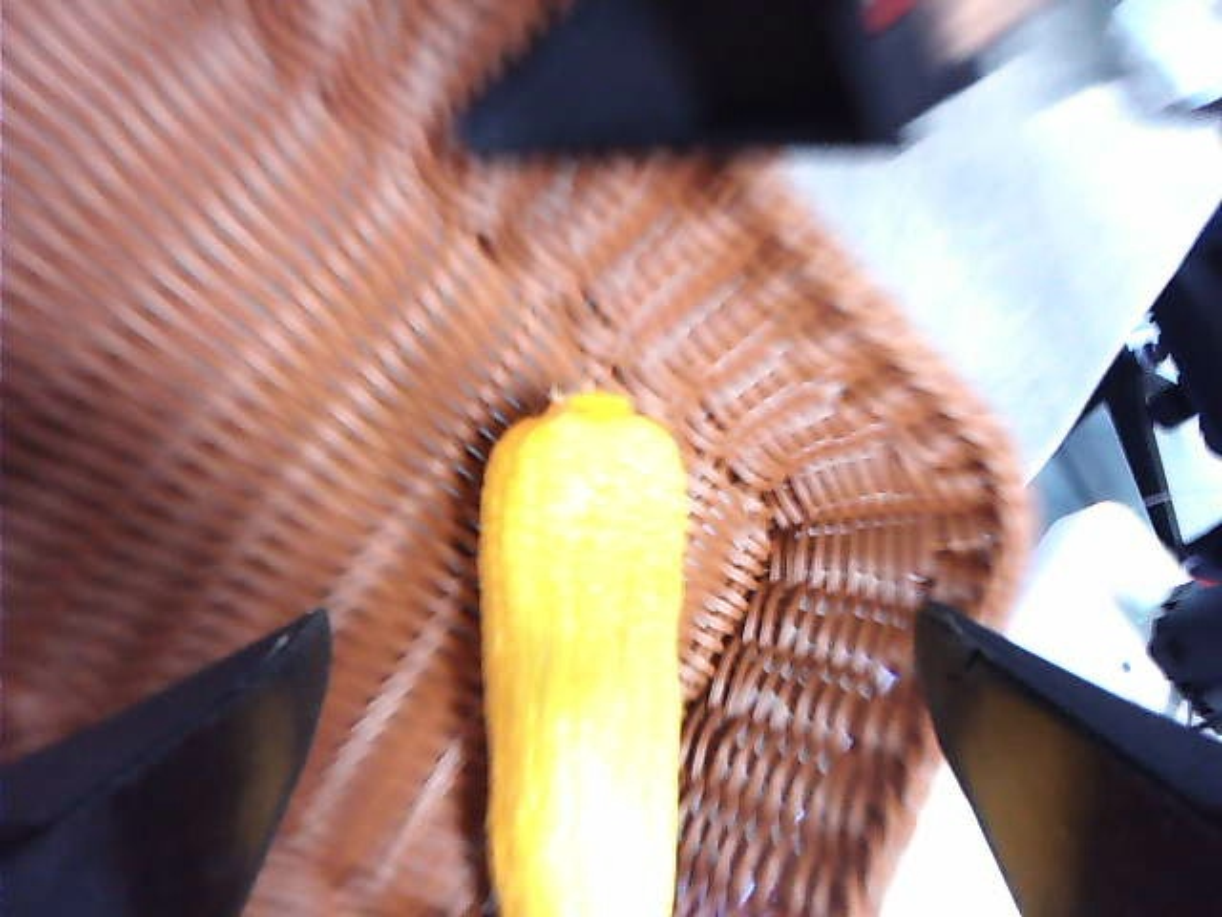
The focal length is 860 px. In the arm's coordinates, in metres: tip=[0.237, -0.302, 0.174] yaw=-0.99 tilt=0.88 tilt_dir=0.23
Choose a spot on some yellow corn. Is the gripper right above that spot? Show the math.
Yellow corn: pixel (583, 650)
Going straight down, the gripper lands at: (497, 714)
Error right in the picture ≈ 0.015 m
Error up in the picture ≈ 0.012 m
Picture right, in the arm's axes = (cos(yaw), sin(yaw)) = (cos(-0.99), sin(-0.99)) = (0.549, -0.836)
Picture up, in the arm's axes = (-sin(yaw), cos(yaw)) = (0.836, 0.549)
Move = error right × picture right + error up × picture up = 0.015 × (0.549, -0.836) + 0.012 × (0.836, 0.549) = (0.018, -0.006) m
New position = tip + move = (0.237, -0.302) + (0.018, -0.006) = (0.255, -0.308) m
Distance to move = √(0.018² + (-0.006)²) = 0.019 m
Lined up (within 0.02 m)? 0.019 < 0.02, so yes
